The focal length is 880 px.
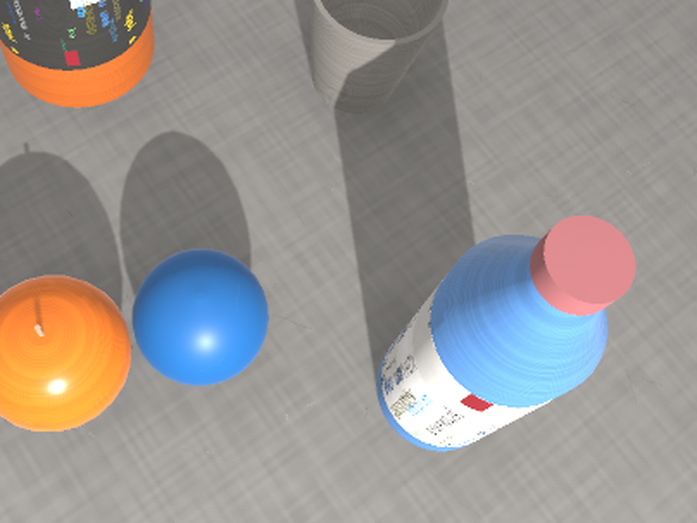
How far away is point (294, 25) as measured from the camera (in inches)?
21.10

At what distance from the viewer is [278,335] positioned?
0.468 metres

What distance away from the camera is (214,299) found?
0.401 metres

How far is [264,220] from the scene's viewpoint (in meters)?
0.489

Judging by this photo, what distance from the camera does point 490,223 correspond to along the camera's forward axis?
0.510 meters

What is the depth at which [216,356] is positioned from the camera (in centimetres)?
40.4

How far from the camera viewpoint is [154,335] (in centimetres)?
40.3

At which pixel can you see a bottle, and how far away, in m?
[504,332], 0.315 m

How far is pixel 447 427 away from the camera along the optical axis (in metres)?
0.404
